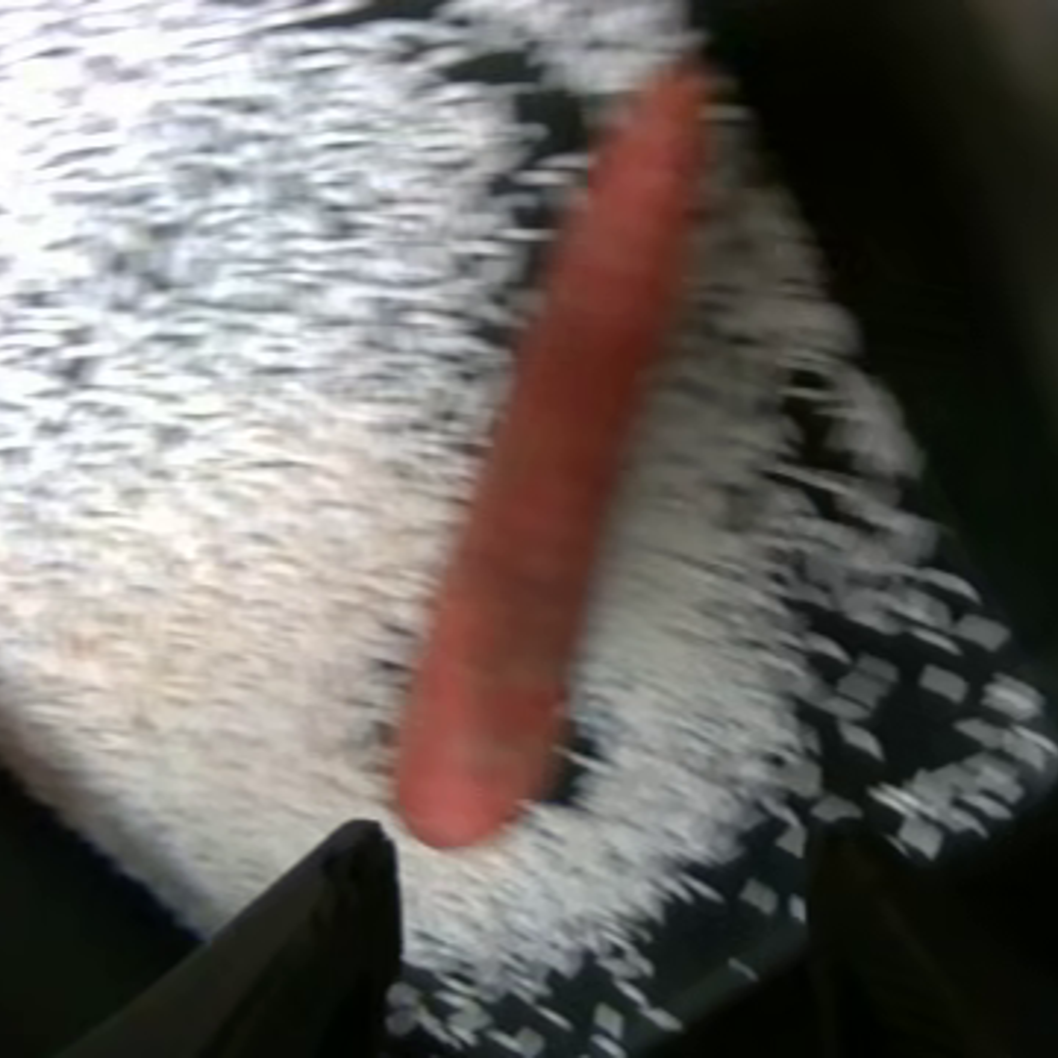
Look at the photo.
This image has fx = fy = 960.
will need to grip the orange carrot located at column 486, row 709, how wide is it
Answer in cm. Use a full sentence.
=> The breadth of the orange carrot located at column 486, row 709 is about 2.0 cm.
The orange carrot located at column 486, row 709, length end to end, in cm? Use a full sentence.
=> At full length, the orange carrot located at column 486, row 709 measures close to 12.3 cm.
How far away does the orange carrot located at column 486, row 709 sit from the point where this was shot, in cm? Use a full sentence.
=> Measured from the camera, the orange carrot located at column 486, row 709 is 15.0 cm away.
